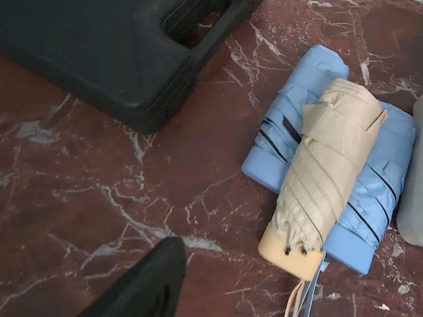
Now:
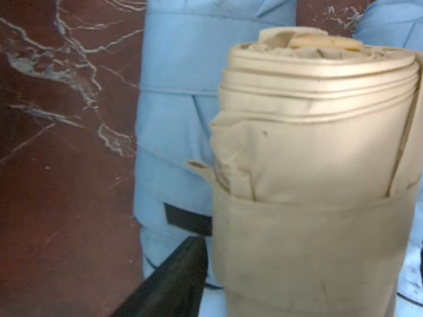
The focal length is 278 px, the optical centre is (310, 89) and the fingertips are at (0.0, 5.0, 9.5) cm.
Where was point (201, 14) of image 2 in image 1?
[322, 71]
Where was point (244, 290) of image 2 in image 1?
[318, 136]
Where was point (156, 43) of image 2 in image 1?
[300, 72]
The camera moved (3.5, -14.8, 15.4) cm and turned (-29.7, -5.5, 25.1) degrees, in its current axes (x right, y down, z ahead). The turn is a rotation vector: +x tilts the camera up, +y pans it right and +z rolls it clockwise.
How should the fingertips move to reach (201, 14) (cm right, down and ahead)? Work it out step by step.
In image 1: (322, 71)
Lens distortion: small
Corrected for the turn = (322, 71) rotated by (29.7, 5.5, -25.1) degrees = (307, -101)
Disparity in y = -101 - 14 = -115 px
Pixels from centre = -101 - 89 = -190 px
Depth = (focal length * move down - pixels from centre * move ahead) / disparity = (278 * (-14.8) - (-190) * 15.4) / (-115) = (-4114.4 - (-2926)) / (-115) = -1188.4 / (-115) = 10.3 cm
Right of the camera: about -4.1 cm
Down from the camera: about -2.6 cm
From the fingertips = (right, down, depth) - fingertips = (-4.1, -2.6, 10.3) - (0.0, 5.0, 9.5) = (-4.1, -7.6, 0.8) cm
Between the fingers? no
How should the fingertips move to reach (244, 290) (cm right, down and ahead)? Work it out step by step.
In image 1: (318, 136)
Lens distortion: small
Corrected for the turn = (318, 136) rotated by (29.7, 5.5, -25.1) degrees = (333, -23)
Disparity in y = -23 - 290 = -313 px
Pixels from centre = -23 - 89 = -112 px
Depth = (focal length * move down - pixels from centre * move ahead) / disparity = (278 * (-14.8) - (-112) * 15.4) / (-313) = (-4114.4 - (-1724.8)) / (-313) = -2389.6 / (-313) = 7.6 cm
Right of the camera: about -1.8 cm
Down from the camera: about 5.2 cm
From the fingertips = (right, down, depth) - fingertips = (-1.8, 5.2, 7.6) - (0.0, 5.0, 9.5) = (-1.8, 0.2, -1.9) cm
Between the fingers? yes
